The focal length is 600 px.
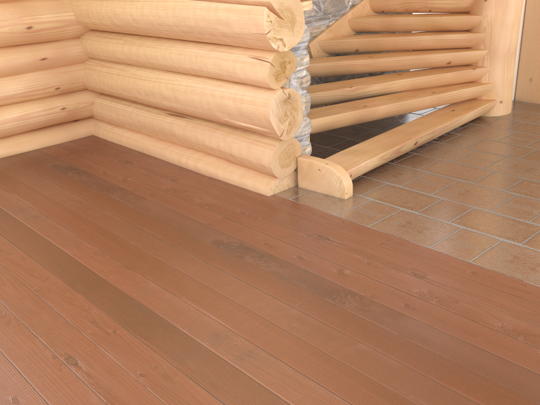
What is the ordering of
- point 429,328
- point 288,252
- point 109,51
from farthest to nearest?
1. point 109,51
2. point 288,252
3. point 429,328

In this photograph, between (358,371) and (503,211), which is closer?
(358,371)

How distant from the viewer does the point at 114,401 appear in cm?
278

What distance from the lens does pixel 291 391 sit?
279cm

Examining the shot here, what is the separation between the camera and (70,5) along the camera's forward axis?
21.5 ft

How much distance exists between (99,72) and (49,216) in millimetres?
2356

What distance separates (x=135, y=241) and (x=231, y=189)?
1.15 meters

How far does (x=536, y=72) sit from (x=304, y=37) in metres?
3.82

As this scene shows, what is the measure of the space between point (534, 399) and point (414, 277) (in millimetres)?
1158

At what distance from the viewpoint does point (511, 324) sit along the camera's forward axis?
3.19 meters

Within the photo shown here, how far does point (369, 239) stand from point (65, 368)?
2.19 metres

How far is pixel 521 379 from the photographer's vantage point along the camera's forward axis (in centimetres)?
279

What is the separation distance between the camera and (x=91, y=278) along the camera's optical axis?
3894 mm

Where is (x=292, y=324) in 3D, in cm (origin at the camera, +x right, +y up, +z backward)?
(13, -67, -330)

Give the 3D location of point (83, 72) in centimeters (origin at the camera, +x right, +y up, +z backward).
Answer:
(-213, 149, -690)

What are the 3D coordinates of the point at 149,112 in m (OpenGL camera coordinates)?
(-1.26, 0.94, -6.28)

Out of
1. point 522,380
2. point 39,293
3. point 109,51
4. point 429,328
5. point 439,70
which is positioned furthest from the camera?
point 439,70

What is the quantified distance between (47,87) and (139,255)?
11.0ft

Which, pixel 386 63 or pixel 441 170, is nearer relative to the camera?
pixel 441 170

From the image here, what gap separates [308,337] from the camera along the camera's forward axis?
3180mm

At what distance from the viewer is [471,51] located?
22.1 feet

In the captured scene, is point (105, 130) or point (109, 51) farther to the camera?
point (105, 130)

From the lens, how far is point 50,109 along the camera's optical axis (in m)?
6.69
